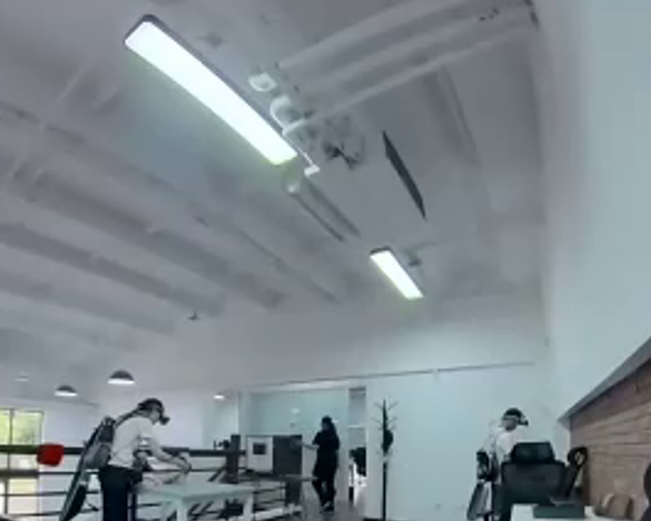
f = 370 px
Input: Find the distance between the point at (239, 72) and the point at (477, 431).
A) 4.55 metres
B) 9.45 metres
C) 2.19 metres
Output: A
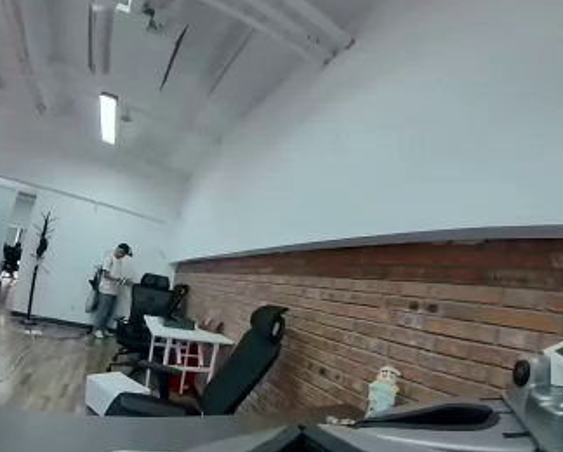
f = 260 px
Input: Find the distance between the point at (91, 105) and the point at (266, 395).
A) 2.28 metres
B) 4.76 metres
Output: B
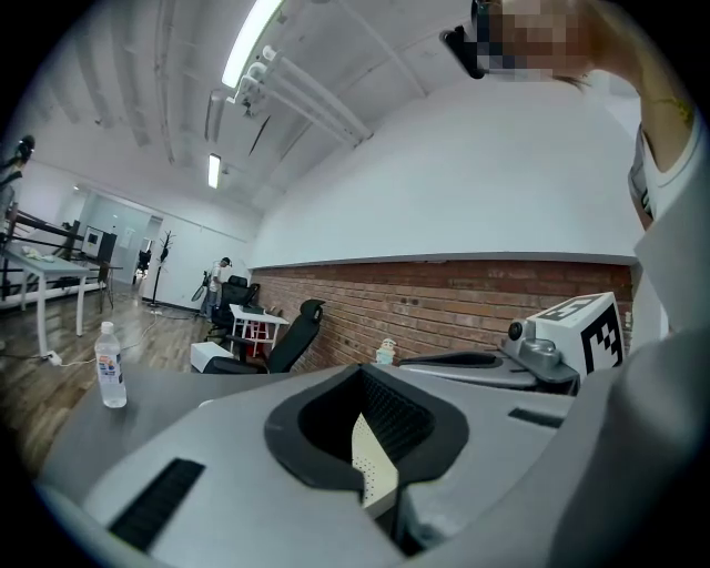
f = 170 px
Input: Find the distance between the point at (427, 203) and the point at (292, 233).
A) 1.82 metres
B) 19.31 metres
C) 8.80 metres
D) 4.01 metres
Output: A
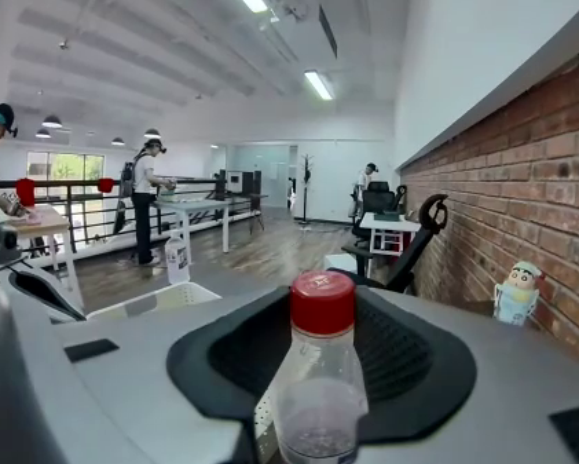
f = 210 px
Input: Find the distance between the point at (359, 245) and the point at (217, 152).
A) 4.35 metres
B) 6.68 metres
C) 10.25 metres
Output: A
